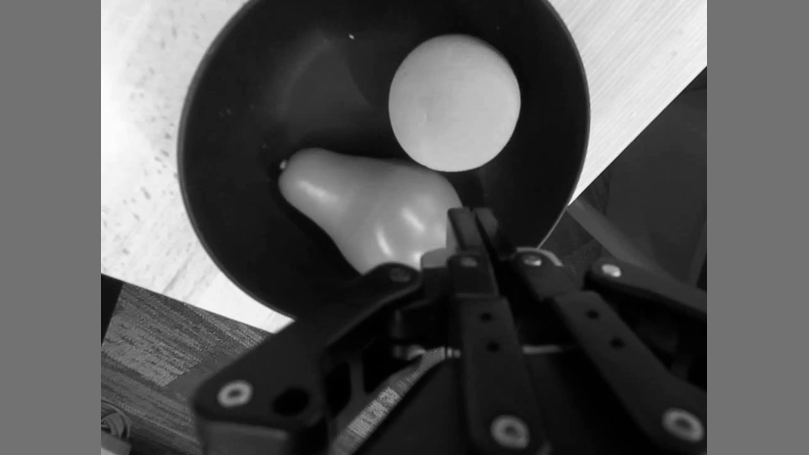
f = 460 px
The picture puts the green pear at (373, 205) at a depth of 21.7 cm.
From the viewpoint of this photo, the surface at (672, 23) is 25.6 cm away.
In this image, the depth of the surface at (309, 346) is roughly 9.4 cm.
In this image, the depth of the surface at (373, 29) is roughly 21.4 cm.
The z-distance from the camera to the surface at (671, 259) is 105.7 cm.
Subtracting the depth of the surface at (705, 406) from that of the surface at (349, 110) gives 15.8 cm.
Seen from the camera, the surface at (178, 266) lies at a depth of 27.2 cm.
